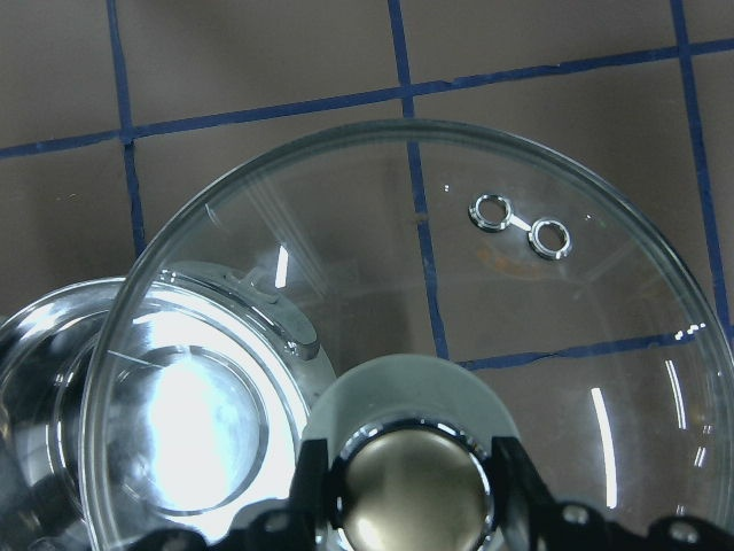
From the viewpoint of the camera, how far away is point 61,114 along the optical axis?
46.1 cm

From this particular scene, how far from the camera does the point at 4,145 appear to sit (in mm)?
463

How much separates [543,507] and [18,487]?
38.4cm

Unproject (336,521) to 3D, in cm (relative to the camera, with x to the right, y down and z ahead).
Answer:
(-0.8, 6.3, 13.6)

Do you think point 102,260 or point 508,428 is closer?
point 508,428

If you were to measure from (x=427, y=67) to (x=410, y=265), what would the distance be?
0.554ft

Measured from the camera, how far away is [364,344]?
1.475 feet

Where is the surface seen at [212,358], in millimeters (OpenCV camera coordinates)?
(-97, 51, 329)

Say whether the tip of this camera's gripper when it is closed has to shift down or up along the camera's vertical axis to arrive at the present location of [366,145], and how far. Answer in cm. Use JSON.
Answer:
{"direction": "up", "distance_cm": 10.7}

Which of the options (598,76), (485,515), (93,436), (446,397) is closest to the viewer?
(485,515)

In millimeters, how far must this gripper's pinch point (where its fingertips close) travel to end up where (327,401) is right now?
31

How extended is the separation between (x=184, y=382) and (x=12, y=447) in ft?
0.46

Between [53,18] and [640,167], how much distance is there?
52.0 centimetres

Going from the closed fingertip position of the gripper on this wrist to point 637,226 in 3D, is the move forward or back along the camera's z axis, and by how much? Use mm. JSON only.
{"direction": "forward", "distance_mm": 36}

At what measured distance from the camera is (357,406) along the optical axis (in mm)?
156

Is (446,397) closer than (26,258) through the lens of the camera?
Yes

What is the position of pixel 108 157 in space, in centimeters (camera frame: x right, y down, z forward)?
(-22.5, -10.2, 46.0)

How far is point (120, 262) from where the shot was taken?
459mm

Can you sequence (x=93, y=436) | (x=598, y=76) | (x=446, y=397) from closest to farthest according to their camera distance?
(x=446, y=397) < (x=93, y=436) < (x=598, y=76)

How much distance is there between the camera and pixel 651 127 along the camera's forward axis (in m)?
0.45

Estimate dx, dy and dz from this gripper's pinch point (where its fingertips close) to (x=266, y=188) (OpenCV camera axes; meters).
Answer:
(-0.052, -0.092, 0.051)

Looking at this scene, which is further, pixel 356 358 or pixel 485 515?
pixel 356 358

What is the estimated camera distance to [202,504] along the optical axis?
0.34 m

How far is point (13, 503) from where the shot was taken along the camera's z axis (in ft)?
1.17

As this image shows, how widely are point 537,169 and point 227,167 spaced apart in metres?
0.32

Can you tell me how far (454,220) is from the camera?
433 mm
